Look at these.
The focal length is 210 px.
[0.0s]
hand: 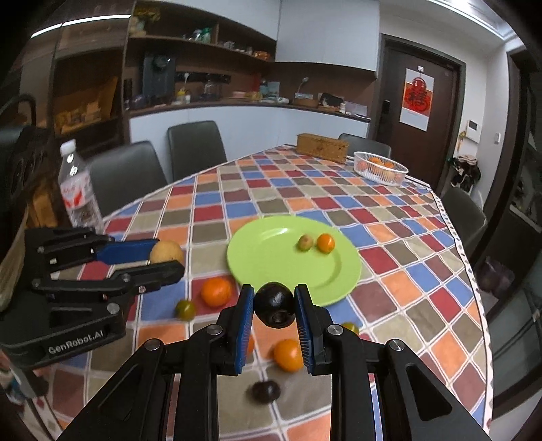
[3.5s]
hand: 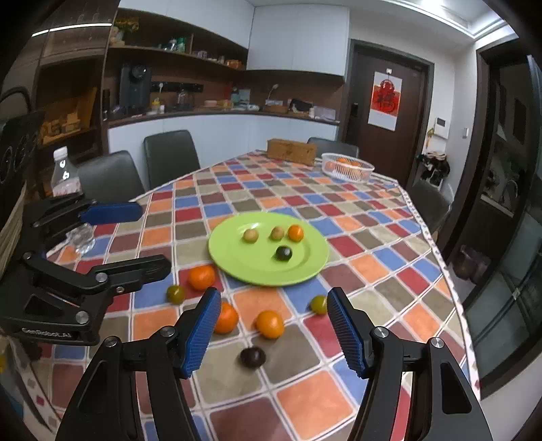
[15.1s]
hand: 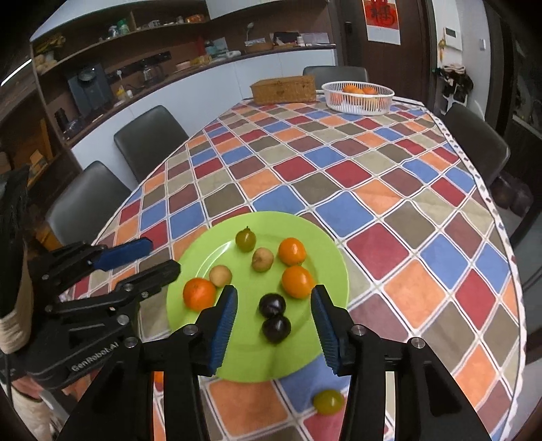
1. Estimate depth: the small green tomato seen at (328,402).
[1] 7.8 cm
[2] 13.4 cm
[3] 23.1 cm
2
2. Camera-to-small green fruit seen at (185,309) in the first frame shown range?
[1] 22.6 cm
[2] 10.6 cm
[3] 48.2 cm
1
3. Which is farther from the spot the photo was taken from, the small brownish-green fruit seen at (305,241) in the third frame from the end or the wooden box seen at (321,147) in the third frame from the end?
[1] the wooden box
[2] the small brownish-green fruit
1
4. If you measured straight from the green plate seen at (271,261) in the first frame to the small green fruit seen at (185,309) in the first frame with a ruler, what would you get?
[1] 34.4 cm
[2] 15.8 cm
2
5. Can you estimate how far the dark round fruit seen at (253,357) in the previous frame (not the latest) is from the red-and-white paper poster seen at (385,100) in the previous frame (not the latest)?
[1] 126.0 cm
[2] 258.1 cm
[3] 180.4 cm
2
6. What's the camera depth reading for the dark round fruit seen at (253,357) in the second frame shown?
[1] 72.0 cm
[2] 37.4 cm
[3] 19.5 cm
3
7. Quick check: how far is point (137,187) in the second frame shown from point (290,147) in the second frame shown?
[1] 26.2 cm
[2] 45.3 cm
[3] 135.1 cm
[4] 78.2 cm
4
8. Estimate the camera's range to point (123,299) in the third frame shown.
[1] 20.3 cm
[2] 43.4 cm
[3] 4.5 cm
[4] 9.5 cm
4
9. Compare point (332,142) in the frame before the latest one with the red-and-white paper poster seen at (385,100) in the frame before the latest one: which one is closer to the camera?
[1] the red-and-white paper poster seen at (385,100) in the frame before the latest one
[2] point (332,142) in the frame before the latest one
2
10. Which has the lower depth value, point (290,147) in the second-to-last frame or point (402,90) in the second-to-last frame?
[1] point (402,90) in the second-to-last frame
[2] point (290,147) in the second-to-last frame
2
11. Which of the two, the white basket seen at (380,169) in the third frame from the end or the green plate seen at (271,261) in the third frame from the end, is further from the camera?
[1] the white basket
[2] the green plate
1
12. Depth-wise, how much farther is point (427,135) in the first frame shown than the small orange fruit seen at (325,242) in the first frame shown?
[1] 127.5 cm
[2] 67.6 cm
1
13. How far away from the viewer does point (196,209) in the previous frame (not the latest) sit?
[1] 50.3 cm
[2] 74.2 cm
1
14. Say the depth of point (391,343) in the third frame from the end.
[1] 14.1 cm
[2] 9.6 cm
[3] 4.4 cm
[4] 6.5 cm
4
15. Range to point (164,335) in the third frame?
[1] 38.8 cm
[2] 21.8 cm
2
